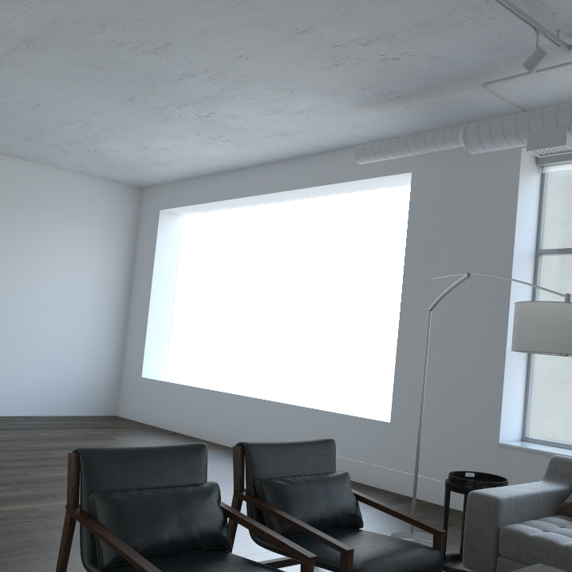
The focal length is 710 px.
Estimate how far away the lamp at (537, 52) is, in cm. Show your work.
Edges: (540, 31), (526, 70)
Actual span ≈ 23.5 cm
Span in the image = √((540 - 526)² + (70 - 31)²) = 41 px
Depth = focal length · actual span / span in the image = 710 · 23.5 / 41 = 407.0 cm
